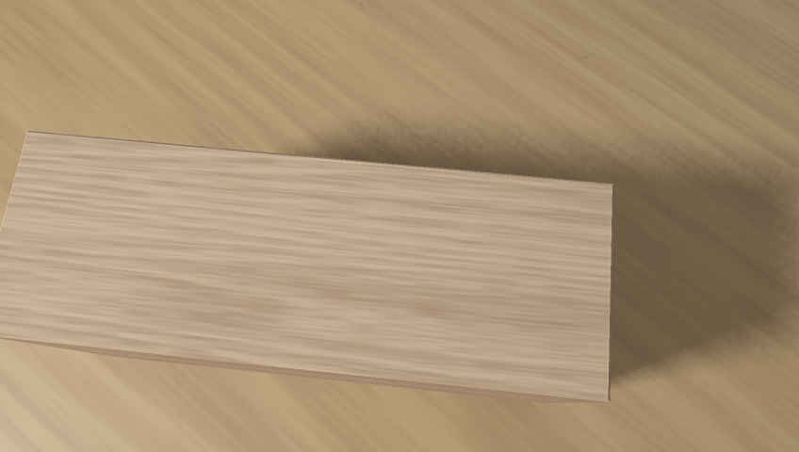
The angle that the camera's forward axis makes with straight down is 15°.
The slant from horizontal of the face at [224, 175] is 0°.
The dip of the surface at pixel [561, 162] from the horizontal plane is 0°.
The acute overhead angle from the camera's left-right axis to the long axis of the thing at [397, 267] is 6°.
